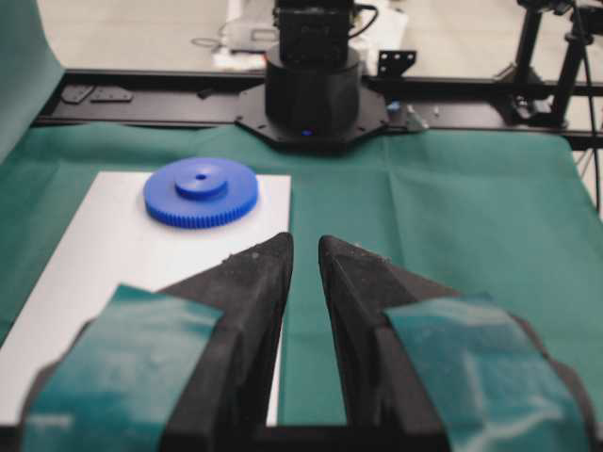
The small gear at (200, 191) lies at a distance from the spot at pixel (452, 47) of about 187cm.
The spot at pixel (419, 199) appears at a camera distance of 60cm.
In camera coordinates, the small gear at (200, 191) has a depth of 56cm.
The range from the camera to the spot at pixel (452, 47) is 219cm.
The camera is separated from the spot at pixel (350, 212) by 58cm.
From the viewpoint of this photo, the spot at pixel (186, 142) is 67cm away.
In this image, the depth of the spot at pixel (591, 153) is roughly 72cm.
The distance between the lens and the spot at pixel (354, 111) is 69cm.
